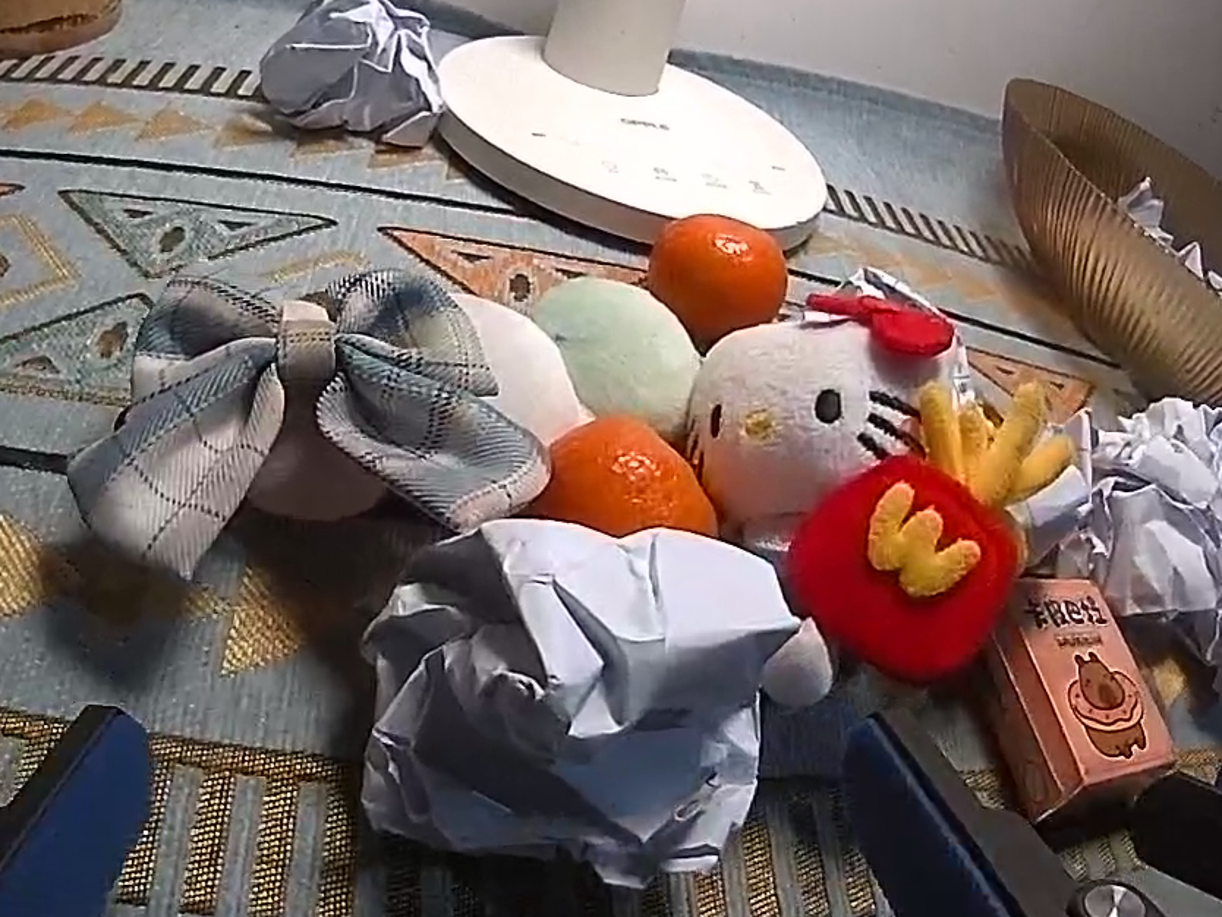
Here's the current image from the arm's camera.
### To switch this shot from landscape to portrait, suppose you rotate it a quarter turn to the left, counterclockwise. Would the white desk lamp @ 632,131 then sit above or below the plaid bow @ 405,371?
above

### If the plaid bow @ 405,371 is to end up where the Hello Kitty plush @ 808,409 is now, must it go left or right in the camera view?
right

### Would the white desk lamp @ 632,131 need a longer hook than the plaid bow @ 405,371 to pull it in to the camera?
yes

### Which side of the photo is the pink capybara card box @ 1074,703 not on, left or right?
left

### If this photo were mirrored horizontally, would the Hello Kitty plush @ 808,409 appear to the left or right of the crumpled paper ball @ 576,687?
left

